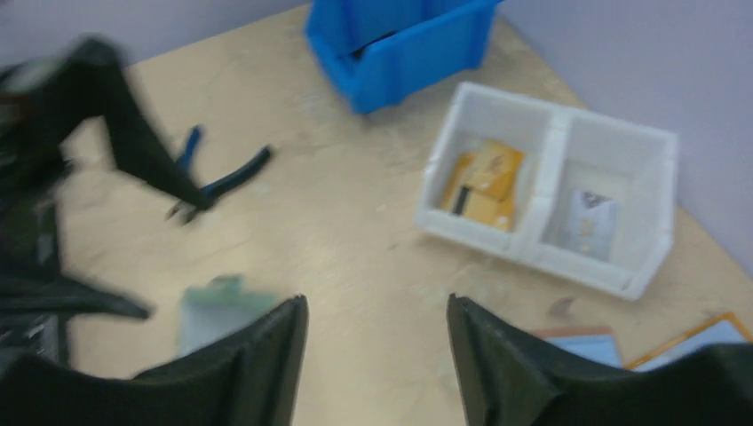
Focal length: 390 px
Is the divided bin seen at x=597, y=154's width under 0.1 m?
Nope.
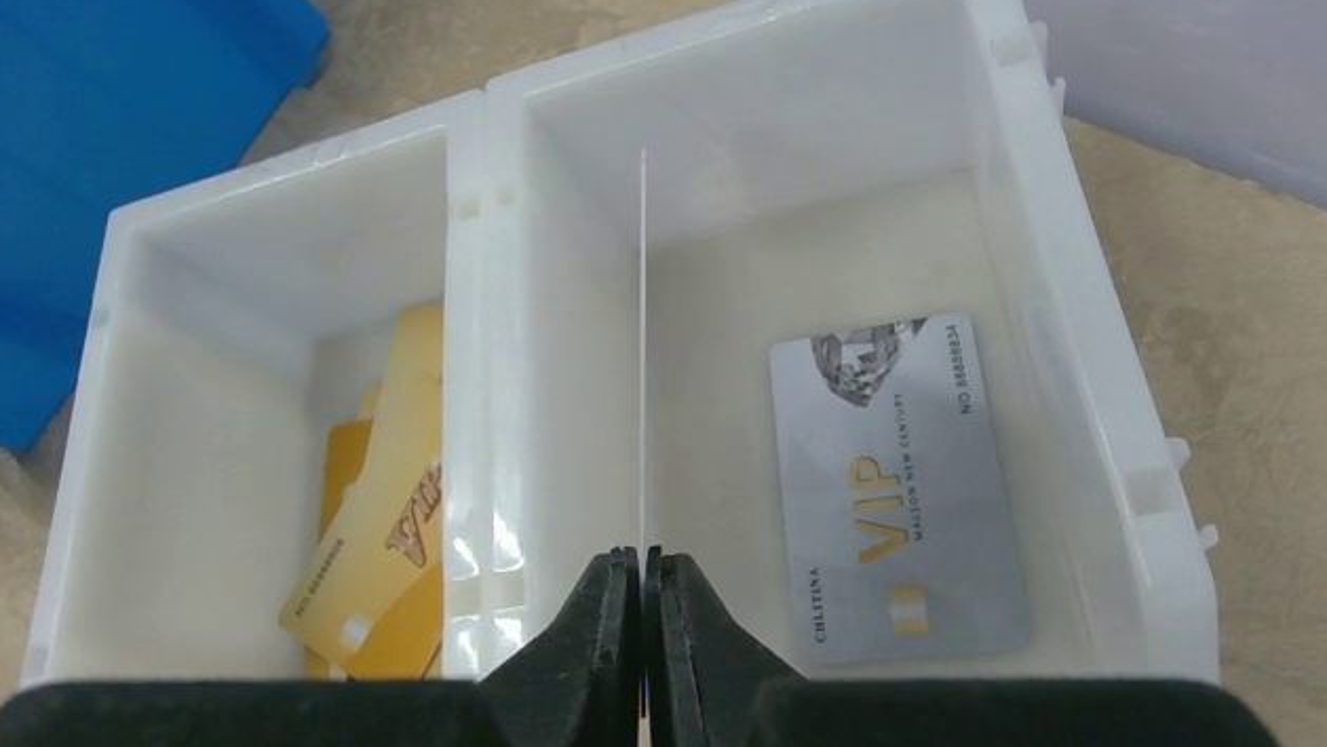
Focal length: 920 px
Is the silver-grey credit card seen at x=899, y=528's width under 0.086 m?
Yep.
